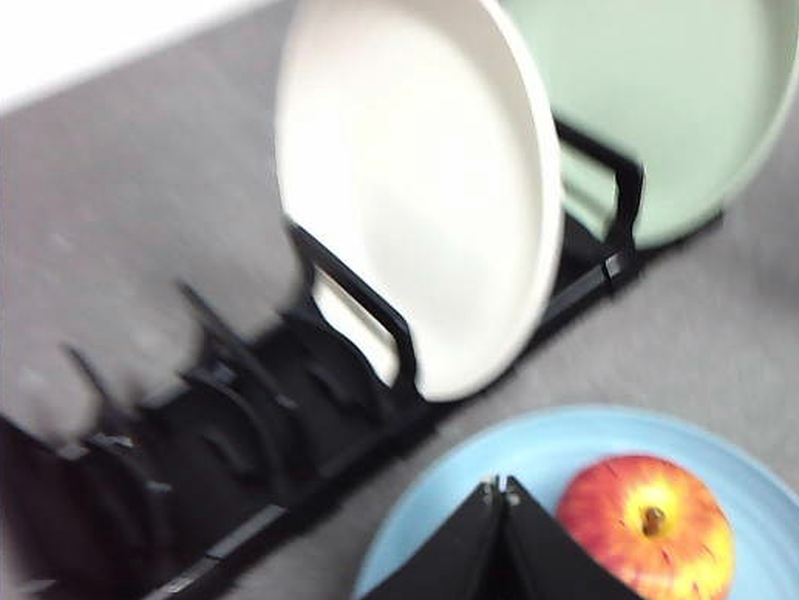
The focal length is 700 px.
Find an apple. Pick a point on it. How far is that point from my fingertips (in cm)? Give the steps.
Where the fingertips would meet: at (499, 499), depth ≈ 13.3 cm
Apple: at (645, 515), depth ≈ 28.4 cm
Ahead = object depth - fingertip depth = 28.4 - 13.3 = 15.1 cm
Right of the fingertips ≈ 5.9 cm
Down from the fingertips ≈ 3.7 cm
Straight-line distance = √(ahead² + right² + down²) = √(15.1² + 5.9² + 3.7²) = 16.6 cm
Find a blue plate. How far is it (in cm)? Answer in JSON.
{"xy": [792, 585], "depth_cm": 29.7}
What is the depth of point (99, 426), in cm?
34.8
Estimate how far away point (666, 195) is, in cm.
39.9
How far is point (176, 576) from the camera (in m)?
0.30
